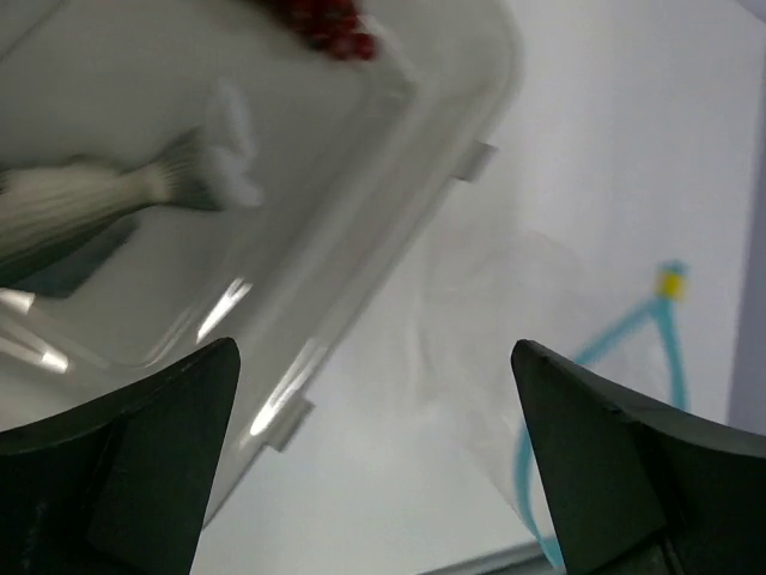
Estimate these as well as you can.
(1) Distance of the grey toy fish from the gripper fingertips?
A. 81 mm
B. 115 mm
C. 164 mm
D. 233 mm
Solution: D. 233 mm
